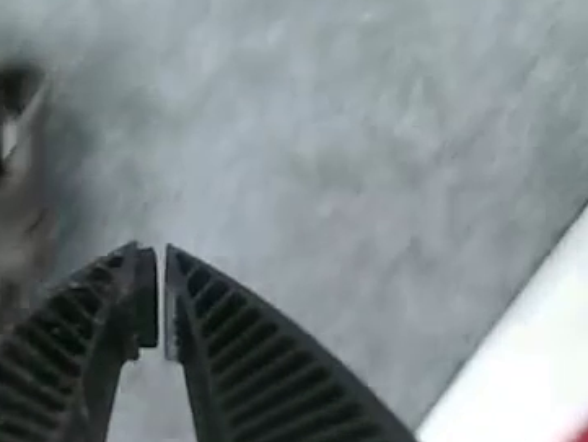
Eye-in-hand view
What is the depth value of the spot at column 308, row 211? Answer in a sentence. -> I'd say 16.7 cm.
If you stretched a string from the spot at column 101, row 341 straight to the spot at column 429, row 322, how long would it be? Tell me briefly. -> About 9.7 cm apart.
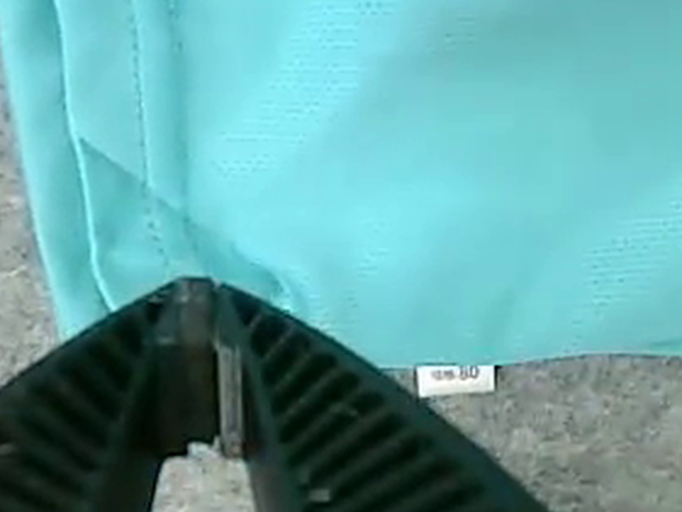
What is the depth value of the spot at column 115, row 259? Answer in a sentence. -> I'd say 18.7 cm.
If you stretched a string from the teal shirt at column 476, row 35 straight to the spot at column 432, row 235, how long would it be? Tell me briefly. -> About 3.5 cm apart.
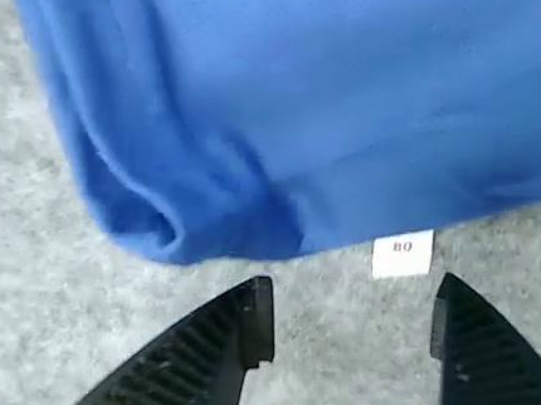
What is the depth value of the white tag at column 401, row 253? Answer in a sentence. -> I'd say 14.7 cm.
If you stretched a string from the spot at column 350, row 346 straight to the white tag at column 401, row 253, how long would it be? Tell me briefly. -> About 3.4 cm apart.
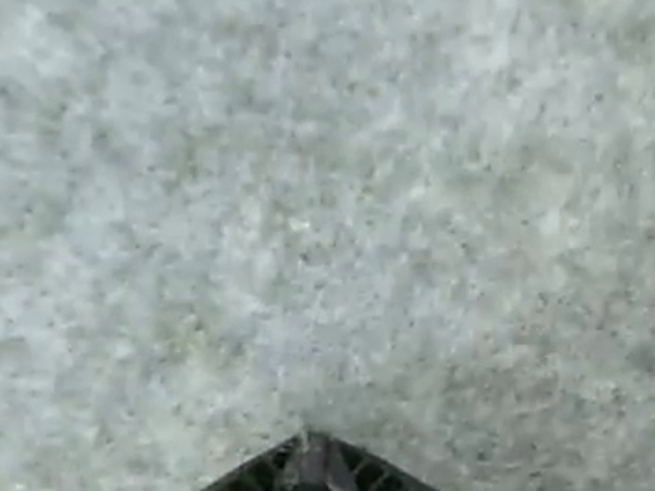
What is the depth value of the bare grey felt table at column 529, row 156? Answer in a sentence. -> I'd say 11.3 cm.
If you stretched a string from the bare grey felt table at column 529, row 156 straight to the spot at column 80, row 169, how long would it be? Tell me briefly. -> About 5.9 cm apart.
